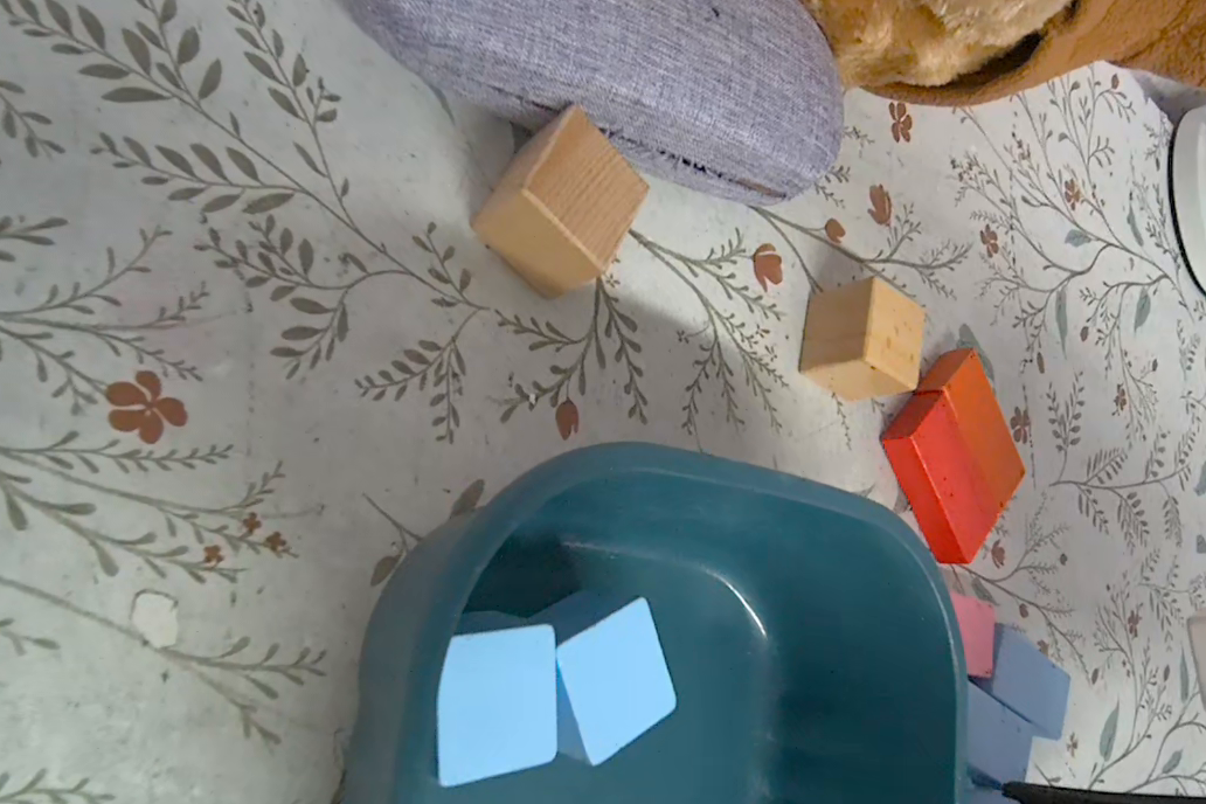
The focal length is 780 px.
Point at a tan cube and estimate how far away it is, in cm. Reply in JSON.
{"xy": [558, 215], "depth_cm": 19.4}
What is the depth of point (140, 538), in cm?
16.7
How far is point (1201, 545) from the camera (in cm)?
45.0
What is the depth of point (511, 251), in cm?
21.1
